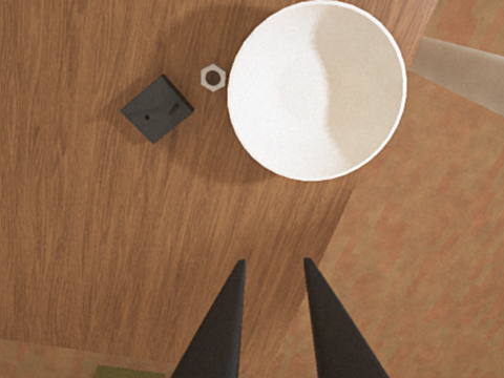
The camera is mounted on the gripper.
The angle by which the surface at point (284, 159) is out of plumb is 29 degrees.
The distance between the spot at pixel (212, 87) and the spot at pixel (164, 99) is 5.4 cm.
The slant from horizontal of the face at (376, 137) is 68 degrees.
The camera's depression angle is 63 degrees.
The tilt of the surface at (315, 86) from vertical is 90 degrees.
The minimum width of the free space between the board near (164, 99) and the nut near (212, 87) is 2.8 cm.
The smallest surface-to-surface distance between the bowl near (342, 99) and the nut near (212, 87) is 2.5 cm.
